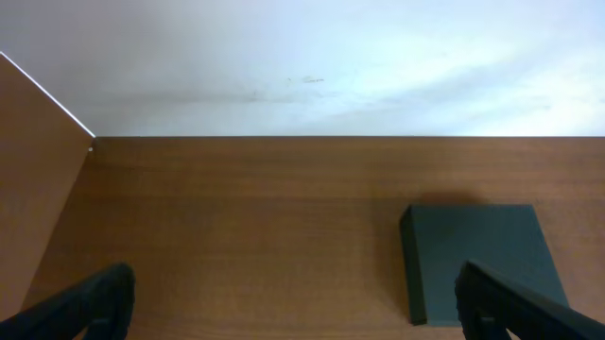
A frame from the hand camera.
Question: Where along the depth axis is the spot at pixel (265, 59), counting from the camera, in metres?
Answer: 0.505 metres

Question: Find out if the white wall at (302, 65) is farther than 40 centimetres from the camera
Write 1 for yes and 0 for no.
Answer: 1

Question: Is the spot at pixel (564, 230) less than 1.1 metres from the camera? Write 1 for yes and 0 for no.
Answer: 1

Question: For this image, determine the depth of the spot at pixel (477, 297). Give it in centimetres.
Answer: 8.4 centimetres

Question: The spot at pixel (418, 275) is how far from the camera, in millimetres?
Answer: 477 millimetres

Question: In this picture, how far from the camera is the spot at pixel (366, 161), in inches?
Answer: 26.0 inches

